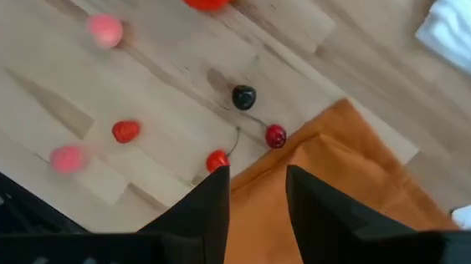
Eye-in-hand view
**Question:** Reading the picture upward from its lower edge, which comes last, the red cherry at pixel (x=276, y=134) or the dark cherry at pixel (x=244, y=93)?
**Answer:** the dark cherry

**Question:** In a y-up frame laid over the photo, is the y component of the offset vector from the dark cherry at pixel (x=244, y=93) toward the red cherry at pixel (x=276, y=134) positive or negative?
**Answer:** negative

